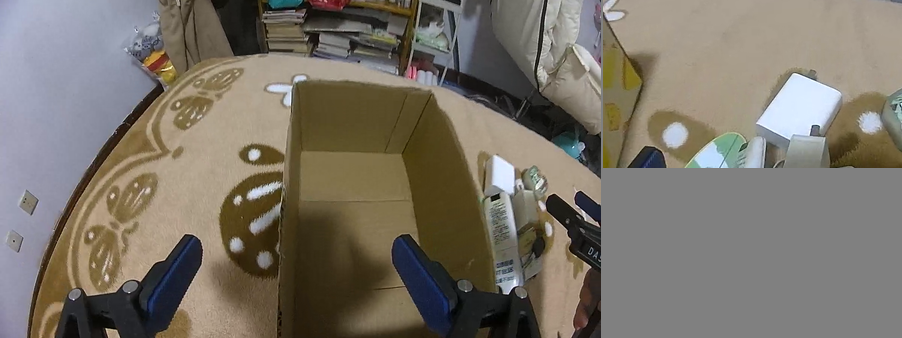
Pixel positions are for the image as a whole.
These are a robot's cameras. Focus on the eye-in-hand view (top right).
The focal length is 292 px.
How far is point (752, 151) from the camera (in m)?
0.20
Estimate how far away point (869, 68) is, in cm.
29.3
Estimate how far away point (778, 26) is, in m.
0.35
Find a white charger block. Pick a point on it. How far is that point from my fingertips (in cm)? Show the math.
Where the fingertips would meet: pixel (790, 145), depth ≈ 12.9 cm
White charger block: pixel (800, 111), depth ≈ 23.7 cm
Forward = object depth - fingertip depth = 23.7 - 12.9 = 10.8 cm
Right of the fingertips ≈ 0.9 cm
Down from the fingertips ≈ 0.1 cm
Total distance = √(forward² + right² + down²) = √(10.8² + 0.9² + 0.1²) = 10.8 cm
